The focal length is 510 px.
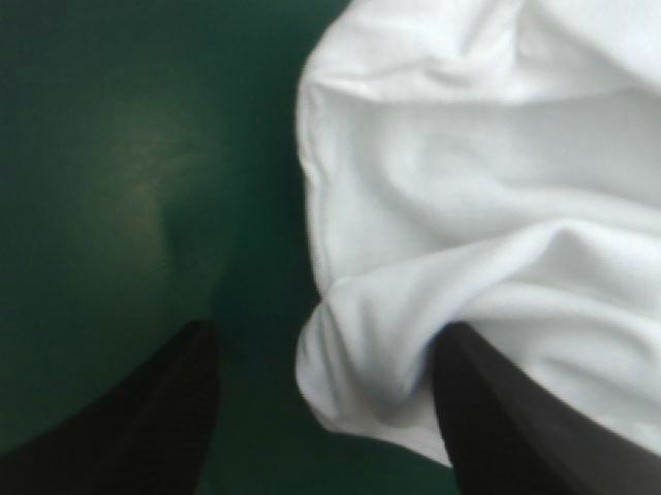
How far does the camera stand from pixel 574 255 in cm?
10.2

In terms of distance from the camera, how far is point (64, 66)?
0.360ft

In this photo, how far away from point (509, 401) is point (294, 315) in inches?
2.33

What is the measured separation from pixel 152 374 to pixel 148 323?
0.04 metres

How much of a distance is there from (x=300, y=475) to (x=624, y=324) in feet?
0.31

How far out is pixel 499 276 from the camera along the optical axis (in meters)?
0.10

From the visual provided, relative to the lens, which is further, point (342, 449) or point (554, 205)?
point (342, 449)

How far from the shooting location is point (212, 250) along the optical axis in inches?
4.86

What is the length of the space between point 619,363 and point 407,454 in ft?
0.20

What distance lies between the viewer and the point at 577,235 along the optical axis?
100mm

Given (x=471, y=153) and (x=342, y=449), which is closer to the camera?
(x=471, y=153)

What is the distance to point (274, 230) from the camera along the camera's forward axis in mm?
121

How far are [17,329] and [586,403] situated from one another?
0.14 meters

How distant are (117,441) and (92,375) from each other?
7.8cm

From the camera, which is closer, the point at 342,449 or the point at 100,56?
the point at 100,56

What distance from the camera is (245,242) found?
122 millimetres

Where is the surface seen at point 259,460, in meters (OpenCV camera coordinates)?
(-0.018, 0.066, 0.142)

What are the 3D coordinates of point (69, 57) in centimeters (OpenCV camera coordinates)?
(-5.4, -3.5, 10.9)

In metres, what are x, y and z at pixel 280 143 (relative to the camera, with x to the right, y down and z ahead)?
(-0.010, -0.017, 0.113)

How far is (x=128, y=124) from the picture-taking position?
113 millimetres

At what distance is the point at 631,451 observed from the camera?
0.07m
